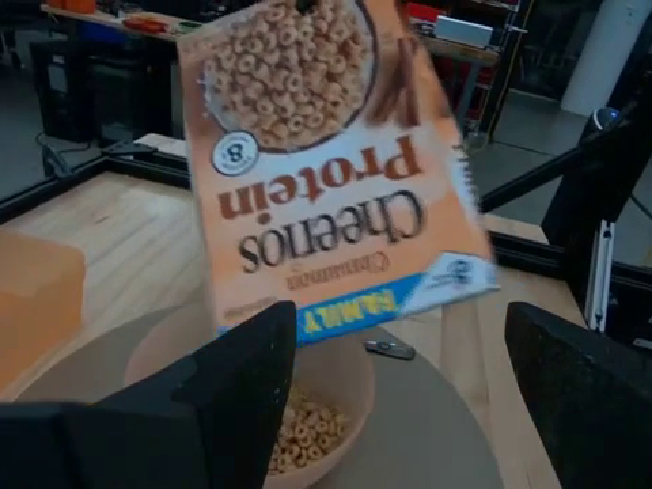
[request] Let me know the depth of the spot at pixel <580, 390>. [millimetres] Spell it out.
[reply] Seventy-two millimetres.
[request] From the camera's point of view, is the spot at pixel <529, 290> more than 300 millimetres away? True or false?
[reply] True.
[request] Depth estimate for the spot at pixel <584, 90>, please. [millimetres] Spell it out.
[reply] Four thousand seven hundred fifty-three millimetres.
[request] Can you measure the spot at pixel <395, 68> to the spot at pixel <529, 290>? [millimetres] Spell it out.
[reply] Three hundred ninety-nine millimetres.
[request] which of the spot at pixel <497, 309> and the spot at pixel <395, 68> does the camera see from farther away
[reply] The spot at pixel <497, 309>.
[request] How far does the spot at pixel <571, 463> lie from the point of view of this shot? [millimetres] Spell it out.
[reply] Seventy-six millimetres.
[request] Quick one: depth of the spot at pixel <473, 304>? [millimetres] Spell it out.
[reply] Five hundred forty-seven millimetres.
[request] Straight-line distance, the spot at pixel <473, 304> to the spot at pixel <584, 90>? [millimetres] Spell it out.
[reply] Five thousand three hundred sixty-one millimetres.
